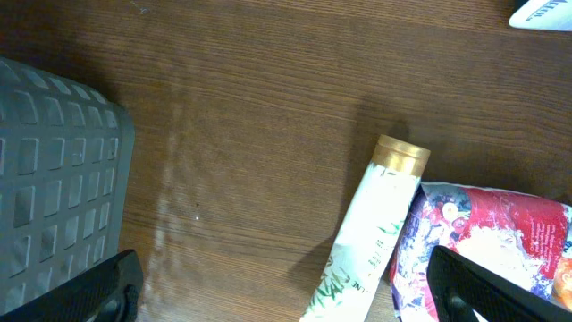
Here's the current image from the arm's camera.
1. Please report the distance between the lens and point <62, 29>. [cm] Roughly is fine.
approximately 33 cm
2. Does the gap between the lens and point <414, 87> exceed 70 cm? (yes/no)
no
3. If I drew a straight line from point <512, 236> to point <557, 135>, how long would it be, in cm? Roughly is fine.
approximately 13 cm
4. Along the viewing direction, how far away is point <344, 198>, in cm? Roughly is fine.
approximately 31 cm
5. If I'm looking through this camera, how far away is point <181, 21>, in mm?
approximately 316 mm
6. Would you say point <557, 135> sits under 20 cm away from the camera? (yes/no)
no
